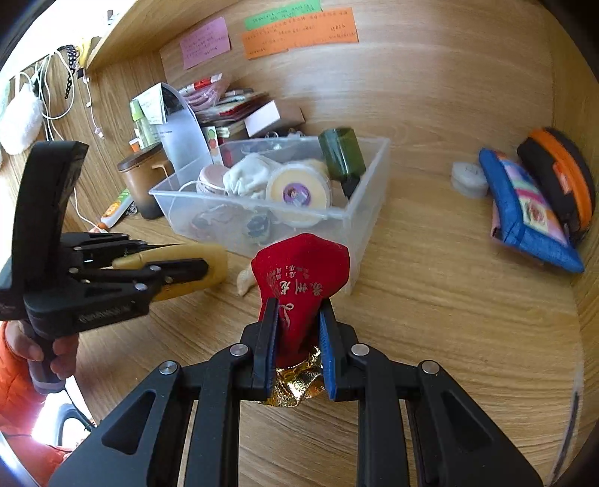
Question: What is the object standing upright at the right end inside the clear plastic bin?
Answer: A dark green cylindrical container

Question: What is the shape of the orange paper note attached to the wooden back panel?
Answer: Rectangular

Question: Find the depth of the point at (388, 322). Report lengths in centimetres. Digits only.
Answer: 15.5

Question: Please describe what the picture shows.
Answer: A gripper holds a red and gold item above a wooden desk, with a second hand-held gripper grasping a yellow object on the left and a clear plastic bin of assorted items behind them.

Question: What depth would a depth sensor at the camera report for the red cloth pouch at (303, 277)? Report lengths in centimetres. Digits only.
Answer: 10.8

